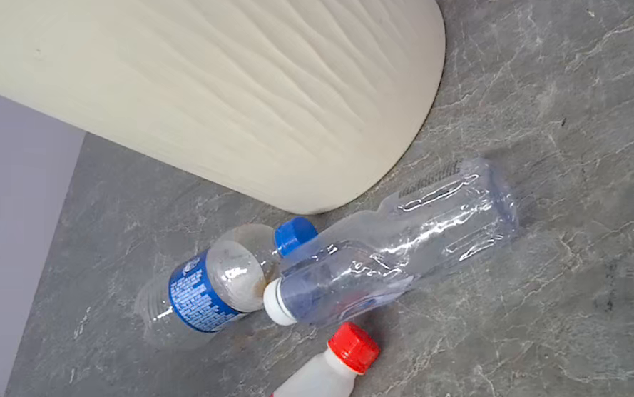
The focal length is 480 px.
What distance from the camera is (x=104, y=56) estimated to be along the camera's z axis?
0.883 ft

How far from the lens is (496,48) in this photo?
341 mm

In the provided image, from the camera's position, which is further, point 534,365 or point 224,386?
point 224,386

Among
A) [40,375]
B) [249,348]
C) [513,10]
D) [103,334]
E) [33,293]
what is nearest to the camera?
[513,10]

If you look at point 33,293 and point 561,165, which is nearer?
point 561,165

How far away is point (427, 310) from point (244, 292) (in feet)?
0.477

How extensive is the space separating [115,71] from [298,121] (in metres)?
0.093

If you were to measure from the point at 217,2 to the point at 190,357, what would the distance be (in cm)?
31.0

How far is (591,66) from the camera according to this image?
278 mm

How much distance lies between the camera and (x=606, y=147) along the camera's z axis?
0.251 metres

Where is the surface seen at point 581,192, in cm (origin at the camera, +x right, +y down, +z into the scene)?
(15.3, -0.5, 25.3)

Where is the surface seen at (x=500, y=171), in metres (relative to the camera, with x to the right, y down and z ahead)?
(0.120, -0.018, 0.300)

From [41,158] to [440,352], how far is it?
73.0cm

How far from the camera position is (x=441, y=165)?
1.113ft

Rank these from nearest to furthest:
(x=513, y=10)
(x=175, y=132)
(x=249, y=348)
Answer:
(x=175, y=132), (x=513, y=10), (x=249, y=348)

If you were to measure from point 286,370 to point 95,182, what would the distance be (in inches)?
19.30

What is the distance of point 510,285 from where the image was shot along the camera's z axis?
0.872ft

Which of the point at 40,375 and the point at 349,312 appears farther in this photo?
the point at 40,375

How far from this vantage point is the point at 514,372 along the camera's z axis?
245 millimetres

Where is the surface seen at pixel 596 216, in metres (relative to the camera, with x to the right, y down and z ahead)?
(0.156, 0.008, 0.241)

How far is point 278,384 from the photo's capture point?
37.9cm

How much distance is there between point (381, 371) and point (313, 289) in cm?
6.8

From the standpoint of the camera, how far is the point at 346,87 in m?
0.318
